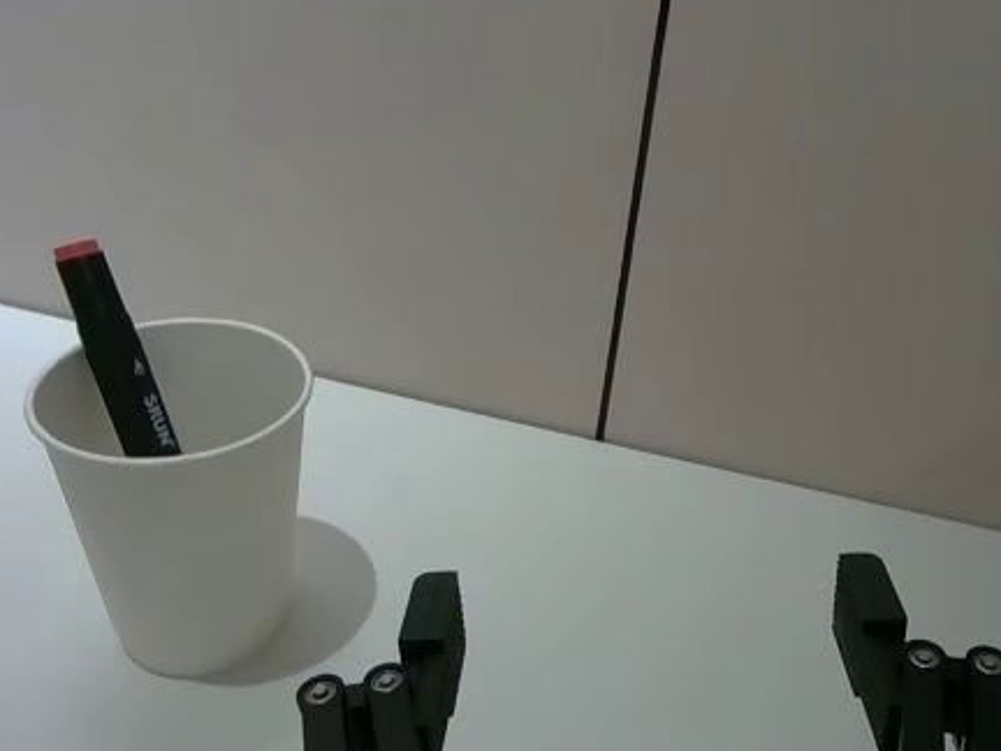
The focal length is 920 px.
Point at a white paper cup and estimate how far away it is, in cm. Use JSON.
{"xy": [186, 536], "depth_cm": 29.5}
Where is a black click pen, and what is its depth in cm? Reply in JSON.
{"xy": [110, 339], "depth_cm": 31.7}
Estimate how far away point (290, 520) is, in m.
0.349
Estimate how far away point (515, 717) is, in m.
0.359
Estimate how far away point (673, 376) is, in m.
0.476
